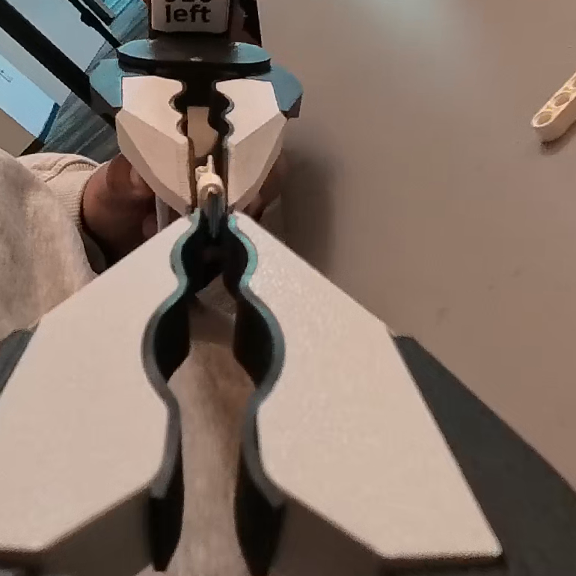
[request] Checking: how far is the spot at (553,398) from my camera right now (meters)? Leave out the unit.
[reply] 0.162
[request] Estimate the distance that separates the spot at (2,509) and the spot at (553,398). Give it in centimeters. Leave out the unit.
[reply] 13.7
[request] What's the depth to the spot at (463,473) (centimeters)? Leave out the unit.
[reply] 7.6
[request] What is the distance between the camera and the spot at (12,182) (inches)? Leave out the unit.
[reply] 11.1
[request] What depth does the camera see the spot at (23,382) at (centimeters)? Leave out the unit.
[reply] 8.1
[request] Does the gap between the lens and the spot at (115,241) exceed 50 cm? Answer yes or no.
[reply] No
